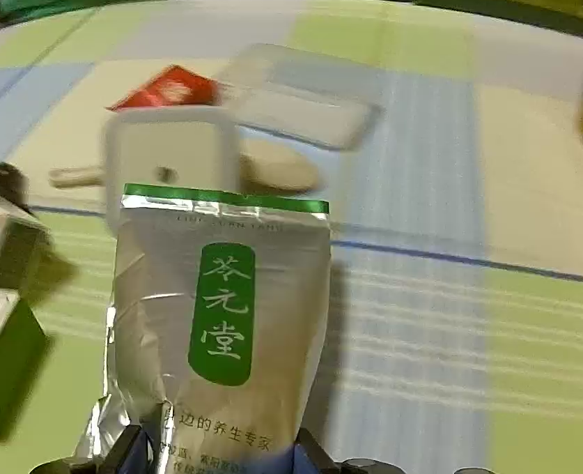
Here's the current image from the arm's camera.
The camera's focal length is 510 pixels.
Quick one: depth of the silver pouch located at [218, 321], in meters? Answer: 0.134
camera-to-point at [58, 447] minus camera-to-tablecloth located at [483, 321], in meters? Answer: -0.040
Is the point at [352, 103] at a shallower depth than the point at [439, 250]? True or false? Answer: false
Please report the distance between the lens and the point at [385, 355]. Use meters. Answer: 0.202
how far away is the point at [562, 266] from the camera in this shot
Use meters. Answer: 0.234
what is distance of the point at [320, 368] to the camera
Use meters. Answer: 0.198
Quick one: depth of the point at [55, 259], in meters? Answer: 0.242
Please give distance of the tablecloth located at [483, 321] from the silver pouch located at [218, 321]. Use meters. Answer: 0.130
